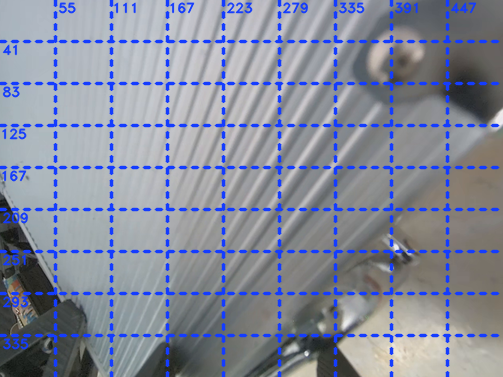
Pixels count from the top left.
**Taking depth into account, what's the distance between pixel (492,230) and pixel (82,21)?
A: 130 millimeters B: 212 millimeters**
A

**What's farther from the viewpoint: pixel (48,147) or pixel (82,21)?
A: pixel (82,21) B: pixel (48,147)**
B

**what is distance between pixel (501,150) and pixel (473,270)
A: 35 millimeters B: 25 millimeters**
A

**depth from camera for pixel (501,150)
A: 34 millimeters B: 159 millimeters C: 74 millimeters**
C

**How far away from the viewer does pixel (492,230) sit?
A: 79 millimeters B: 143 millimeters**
A

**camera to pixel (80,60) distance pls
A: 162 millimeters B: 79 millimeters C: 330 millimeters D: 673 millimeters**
B

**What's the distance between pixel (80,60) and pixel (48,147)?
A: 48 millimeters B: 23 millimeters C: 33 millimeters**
A

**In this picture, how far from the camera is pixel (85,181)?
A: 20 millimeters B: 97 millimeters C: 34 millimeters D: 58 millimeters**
B

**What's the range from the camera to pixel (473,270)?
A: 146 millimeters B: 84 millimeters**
B

